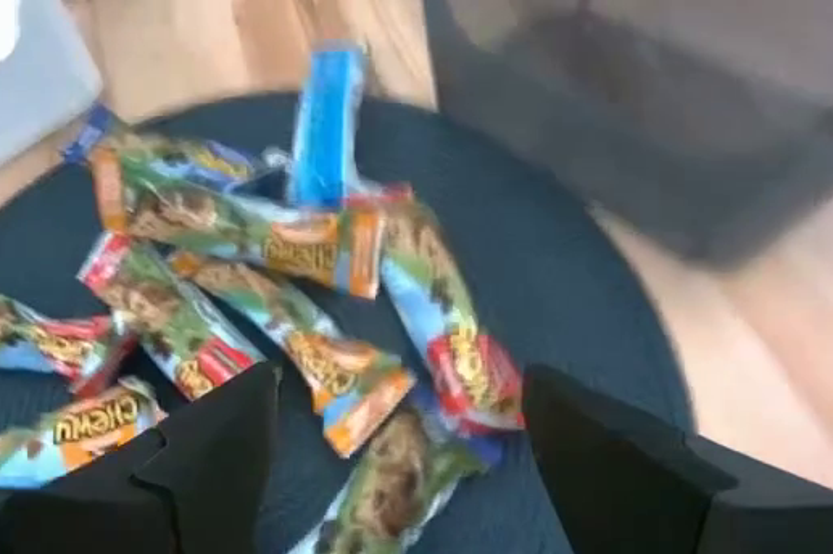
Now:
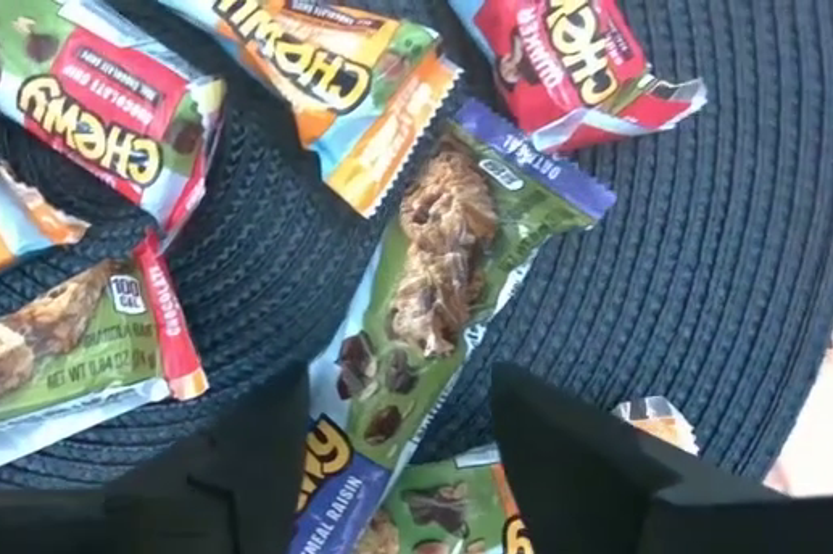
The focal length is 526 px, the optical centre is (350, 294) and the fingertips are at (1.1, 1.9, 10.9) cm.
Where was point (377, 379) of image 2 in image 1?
[339, 548]
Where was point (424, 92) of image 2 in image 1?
[390, 391]
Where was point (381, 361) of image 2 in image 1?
[343, 537]
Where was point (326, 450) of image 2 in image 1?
out of view
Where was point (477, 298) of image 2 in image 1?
[413, 508]
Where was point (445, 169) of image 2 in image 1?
[400, 425]
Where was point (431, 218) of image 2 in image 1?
[387, 453]
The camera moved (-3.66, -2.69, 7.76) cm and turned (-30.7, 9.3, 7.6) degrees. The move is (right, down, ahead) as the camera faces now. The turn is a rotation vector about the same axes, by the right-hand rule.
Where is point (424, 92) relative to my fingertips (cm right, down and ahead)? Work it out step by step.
Match in image 1: (390, 391)
Lens distortion: small
Corrected for the turn = (390, 391) rotated by (30.7, -9.3, -7.6) degrees = (296, 100)
Shift in x = 296 - 424 = -128 px
Pixels from centre = 296 - 350 = -54 px
Depth = (focal length · move right - pixels from centre · move ahead) / shift = (526 · (-3.66) - (-54) · 7.76) / (-128) = (-1925.16 - (-419.04)) / (-128) = -1506.12 / (-128) = 11.8 cm
Right of the camera = (x - centre x) · depth / focal length = (424 - 350) · 11.8 / 526 = 1.7 cm
Down from the camera = (y - centre y) · depth / focal length = (92 - 294) · 11.8 / 526 = -4.5 cm
Offset = (right, down, depth) - fingertips = (1.7, -4.5, 11.8) - (1.1, 1.9, 10.9) = (0.6, -6.4, 0.9) cm
Would closing now pinch that exact spot? no
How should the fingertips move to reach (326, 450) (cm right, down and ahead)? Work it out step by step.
Match in image 1: out of view, so can't triangulate
Depth ≈ 10.5 cm
Right of the camera = (x - centre x) · depth / focal length = (326 - 350) · 10.5 / 526 = -0.5 cm
Down from the camera = (y - centre y) · depth / focal length = (450 - 294) · 10.5 / 526 = 3.1 cm
Offset = (right, down, depth) - fingertips = (-0.5, 3.1, 10.5) - (1.1, 1.9, 10.9) = (-1.6, 1.2, -0.4) cm
Would closing now pinch that exact spot? maybe
